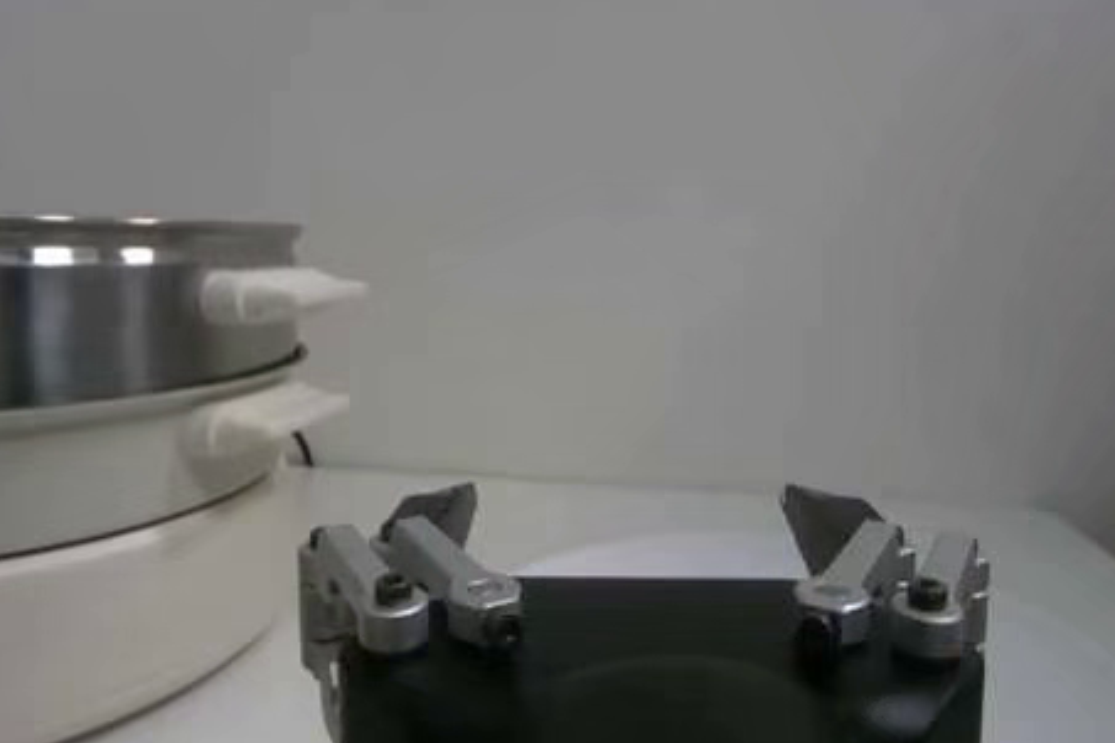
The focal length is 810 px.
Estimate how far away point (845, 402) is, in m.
0.697
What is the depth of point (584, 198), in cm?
70.3
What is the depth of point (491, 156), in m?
0.708
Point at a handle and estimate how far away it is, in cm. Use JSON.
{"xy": [249, 296], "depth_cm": 35.8}
